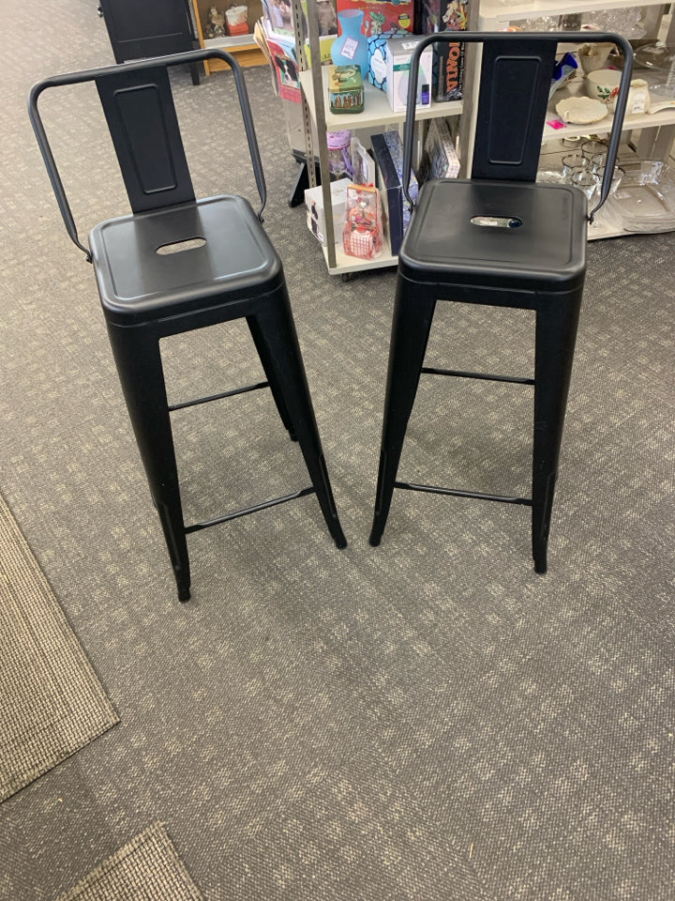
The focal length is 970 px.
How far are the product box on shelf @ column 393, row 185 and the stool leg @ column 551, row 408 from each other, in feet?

4 ft

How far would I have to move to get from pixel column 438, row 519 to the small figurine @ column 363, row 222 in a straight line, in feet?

3 ft

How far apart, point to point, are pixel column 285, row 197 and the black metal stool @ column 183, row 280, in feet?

5 ft

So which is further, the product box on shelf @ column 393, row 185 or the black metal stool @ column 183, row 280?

the product box on shelf

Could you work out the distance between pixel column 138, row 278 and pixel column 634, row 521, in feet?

4 ft

